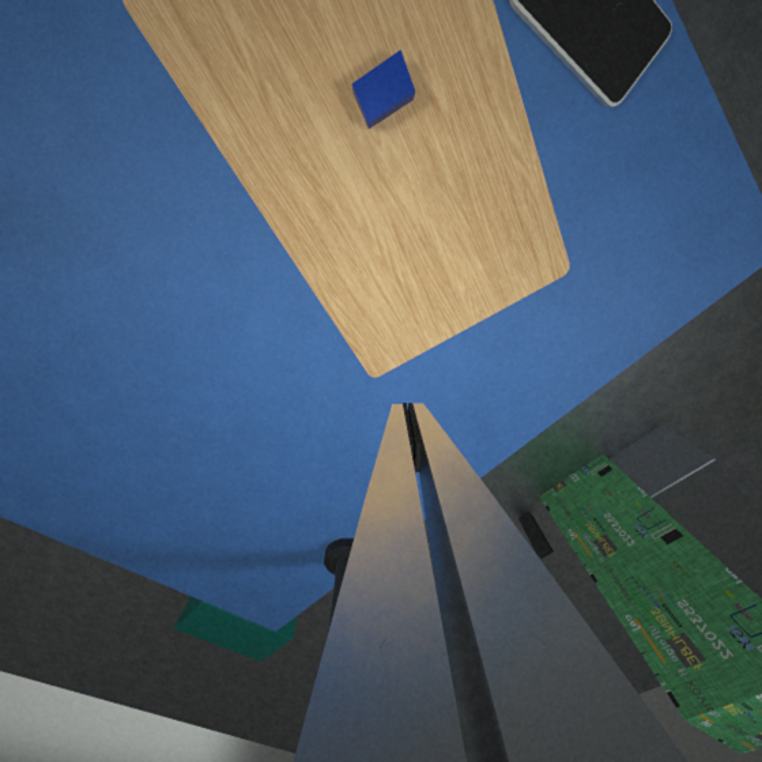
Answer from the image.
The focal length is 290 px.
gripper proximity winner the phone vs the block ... the block
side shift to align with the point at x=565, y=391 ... 0.26 m to the right
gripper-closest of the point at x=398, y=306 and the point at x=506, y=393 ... the point at x=398, y=306
